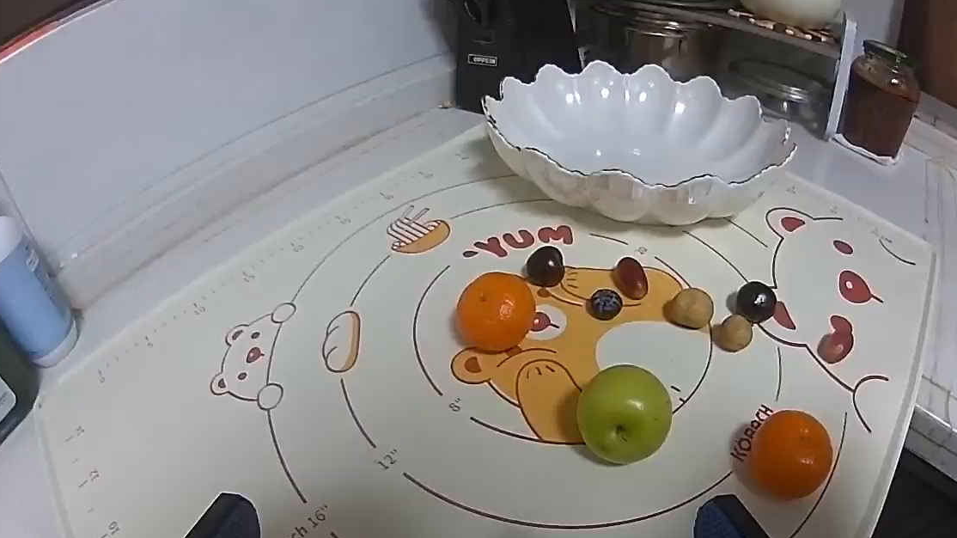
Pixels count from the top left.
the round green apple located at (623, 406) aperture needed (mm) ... 48
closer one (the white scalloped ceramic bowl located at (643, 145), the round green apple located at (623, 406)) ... round green apple
